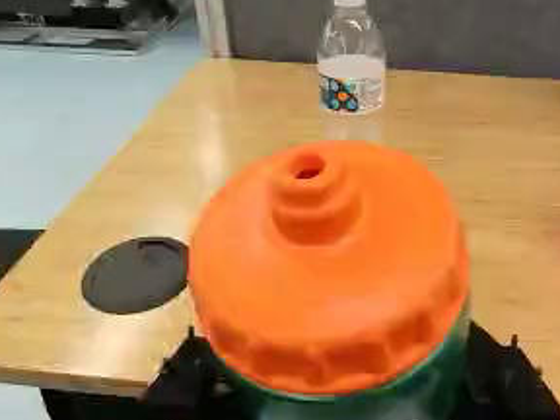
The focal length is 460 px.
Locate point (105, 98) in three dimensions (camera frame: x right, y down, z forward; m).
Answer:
(-0.776, -0.507, 2.287)

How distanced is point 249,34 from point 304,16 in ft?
0.32

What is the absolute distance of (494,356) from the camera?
13.9 centimetres

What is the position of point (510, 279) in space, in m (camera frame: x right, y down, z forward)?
(0.199, 0.059, 0.373)

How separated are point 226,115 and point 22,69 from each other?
2.38 meters

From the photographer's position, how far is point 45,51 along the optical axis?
2799 millimetres

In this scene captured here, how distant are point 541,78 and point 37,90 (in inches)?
89.89

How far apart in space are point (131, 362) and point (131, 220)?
6.36 inches

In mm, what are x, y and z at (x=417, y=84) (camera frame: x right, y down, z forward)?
(215, -196, 709)

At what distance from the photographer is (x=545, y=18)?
680 millimetres

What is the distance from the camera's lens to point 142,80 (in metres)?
2.44

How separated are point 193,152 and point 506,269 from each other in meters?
0.37

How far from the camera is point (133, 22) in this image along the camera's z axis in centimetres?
277.8

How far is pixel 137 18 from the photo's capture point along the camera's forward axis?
2787 mm

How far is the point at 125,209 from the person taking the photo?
0.48 metres

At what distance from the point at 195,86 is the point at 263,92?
0.334 ft

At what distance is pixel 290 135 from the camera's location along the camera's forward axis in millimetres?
593

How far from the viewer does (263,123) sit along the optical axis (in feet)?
2.03
